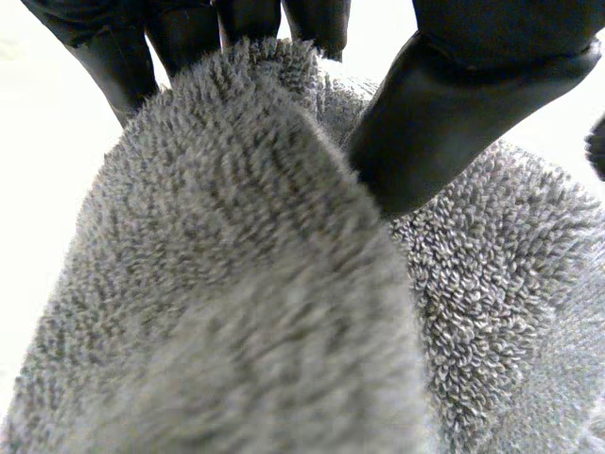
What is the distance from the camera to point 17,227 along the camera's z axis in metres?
0.457

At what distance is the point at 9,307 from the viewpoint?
456 mm

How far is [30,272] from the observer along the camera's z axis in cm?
46.6

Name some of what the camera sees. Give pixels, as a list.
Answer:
- towel [247,285]

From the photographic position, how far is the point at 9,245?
17.89 inches
